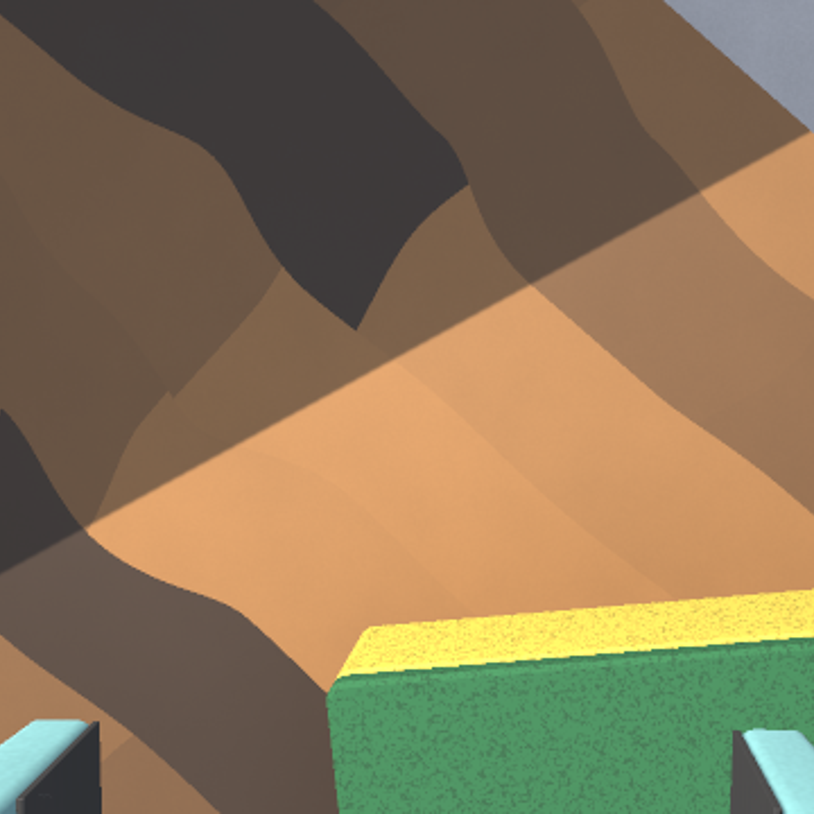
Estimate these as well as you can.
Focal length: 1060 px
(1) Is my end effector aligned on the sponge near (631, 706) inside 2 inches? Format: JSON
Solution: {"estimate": true}
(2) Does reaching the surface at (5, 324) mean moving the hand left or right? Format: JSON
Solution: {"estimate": "left"}
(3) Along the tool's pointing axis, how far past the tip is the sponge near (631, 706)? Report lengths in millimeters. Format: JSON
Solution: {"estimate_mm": 76}
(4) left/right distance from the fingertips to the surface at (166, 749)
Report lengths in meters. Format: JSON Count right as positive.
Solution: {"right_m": -0.069}
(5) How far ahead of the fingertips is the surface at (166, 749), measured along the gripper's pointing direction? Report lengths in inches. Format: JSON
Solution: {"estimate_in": 4.7}
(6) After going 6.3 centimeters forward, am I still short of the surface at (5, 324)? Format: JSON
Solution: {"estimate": true}
